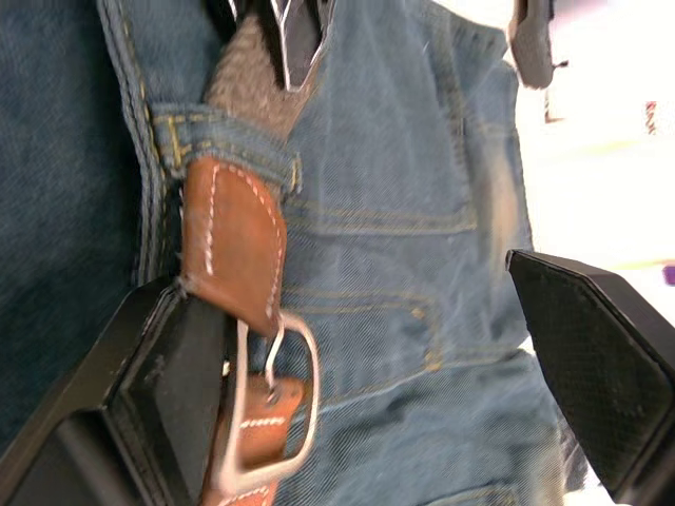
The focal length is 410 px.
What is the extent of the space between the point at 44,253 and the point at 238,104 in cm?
5.3

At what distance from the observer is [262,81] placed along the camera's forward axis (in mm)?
103

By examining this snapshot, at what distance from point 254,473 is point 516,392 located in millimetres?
246

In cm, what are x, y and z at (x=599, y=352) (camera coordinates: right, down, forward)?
(4.4, 1.7, 6.9)

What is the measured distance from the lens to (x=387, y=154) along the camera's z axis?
0.218 metres

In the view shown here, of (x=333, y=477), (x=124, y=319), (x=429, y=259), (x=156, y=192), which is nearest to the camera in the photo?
(x=124, y=319)

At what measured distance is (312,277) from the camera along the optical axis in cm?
15.4

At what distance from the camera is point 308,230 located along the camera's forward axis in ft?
0.518

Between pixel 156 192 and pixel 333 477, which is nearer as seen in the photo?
pixel 156 192

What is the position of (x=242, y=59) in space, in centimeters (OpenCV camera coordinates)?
(-2.3, -4.5, 9.8)

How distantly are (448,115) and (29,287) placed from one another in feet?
0.864

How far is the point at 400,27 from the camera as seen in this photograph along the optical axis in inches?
9.78

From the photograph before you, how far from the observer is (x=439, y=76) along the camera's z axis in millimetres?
284

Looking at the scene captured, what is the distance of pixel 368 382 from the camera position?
6.75 inches

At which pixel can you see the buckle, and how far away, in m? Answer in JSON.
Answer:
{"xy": [276, 407], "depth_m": 0.098}

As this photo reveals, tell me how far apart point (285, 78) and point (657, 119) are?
0.662 metres

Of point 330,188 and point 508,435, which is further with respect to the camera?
point 508,435

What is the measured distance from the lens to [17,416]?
0.079 meters
